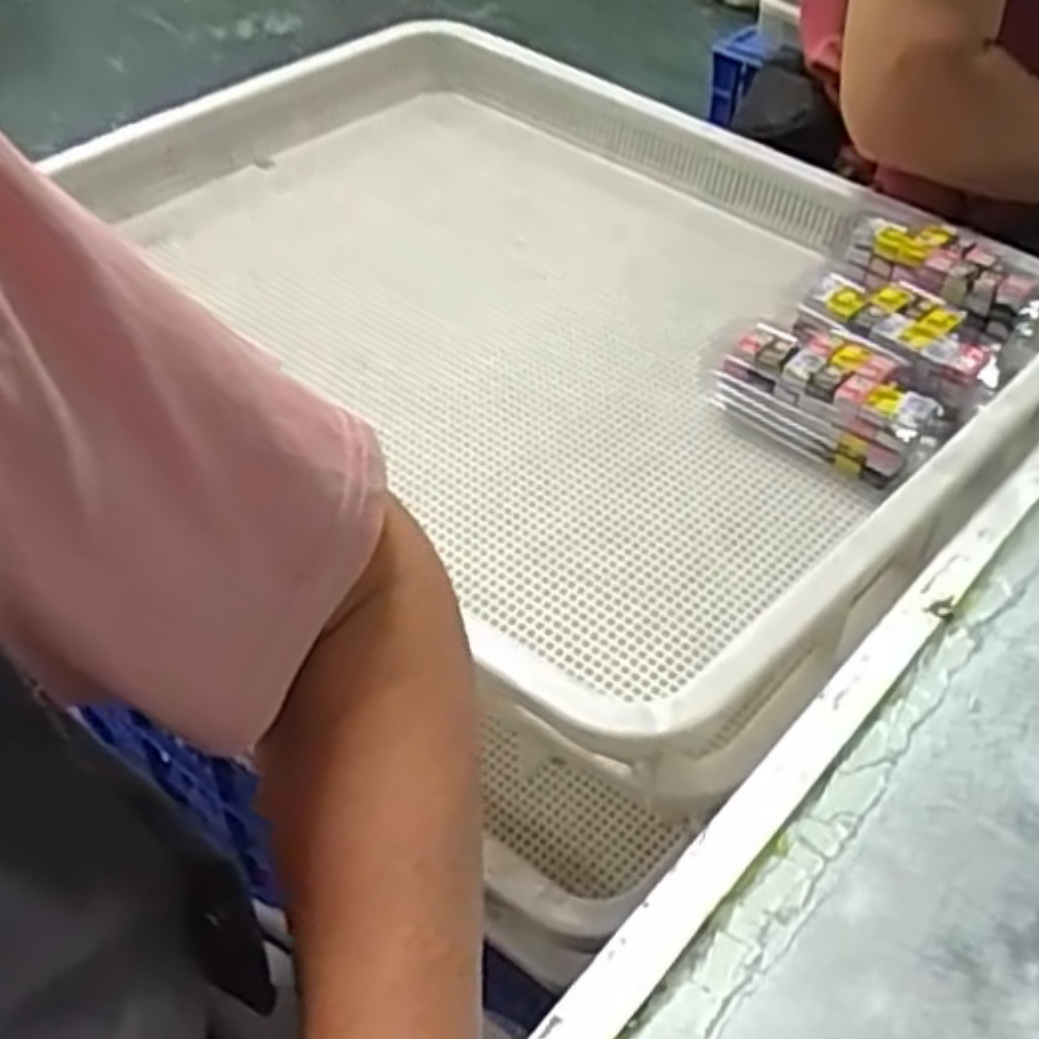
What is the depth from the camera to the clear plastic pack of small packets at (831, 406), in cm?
65.2
